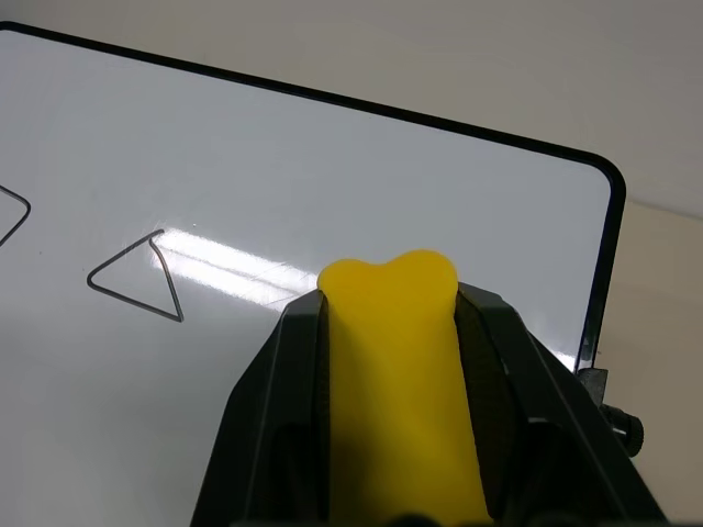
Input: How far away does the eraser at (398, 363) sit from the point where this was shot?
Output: 9cm
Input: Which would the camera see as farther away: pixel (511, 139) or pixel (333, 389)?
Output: Pixel (511, 139)
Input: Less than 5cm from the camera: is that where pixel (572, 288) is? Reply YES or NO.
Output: NO
